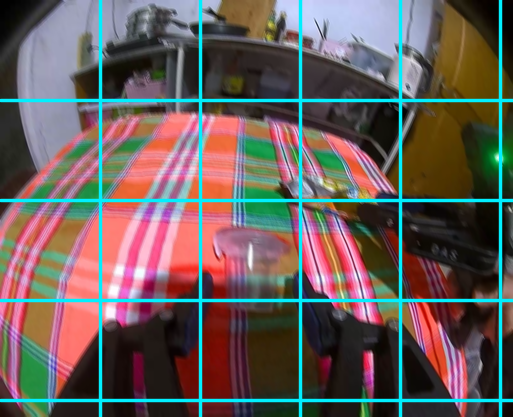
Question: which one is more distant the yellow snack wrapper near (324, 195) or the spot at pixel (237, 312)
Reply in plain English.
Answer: Between the yellow snack wrapper near (324, 195) and the spot at pixel (237, 312), the one lying at greater depth is the yellow snack wrapper near (324, 195).

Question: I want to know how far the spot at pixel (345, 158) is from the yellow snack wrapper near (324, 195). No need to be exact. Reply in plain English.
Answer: The segment joining the spot at pixel (345, 158) and the yellow snack wrapper near (324, 195) has a length of 16 centimeters.

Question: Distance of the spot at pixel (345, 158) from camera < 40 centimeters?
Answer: yes

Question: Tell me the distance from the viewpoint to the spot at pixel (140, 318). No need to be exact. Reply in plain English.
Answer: In this image, the depth of the spot at pixel (140, 318) is roughly 10 centimeters.

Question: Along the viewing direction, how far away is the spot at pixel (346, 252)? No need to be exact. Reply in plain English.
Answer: The camera sees the spot at pixel (346, 252) at a depth of 16 centimeters.

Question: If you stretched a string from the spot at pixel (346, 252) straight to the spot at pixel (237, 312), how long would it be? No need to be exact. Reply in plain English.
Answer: A string stretched from the spot at pixel (346, 252) to the spot at pixel (237, 312) would measure 11 centimeters.

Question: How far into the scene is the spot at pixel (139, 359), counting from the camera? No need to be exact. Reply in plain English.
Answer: From the viewpoint of this photo, the spot at pixel (139, 359) is 8 centimeters away.

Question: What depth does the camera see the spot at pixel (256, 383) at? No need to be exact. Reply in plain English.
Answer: The camera's distance to the spot at pixel (256, 383) comes out to 9 centimeters.

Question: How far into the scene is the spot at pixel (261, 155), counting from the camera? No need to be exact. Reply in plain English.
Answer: The camera's distance to the spot at pixel (261, 155) comes out to 25 centimeters.

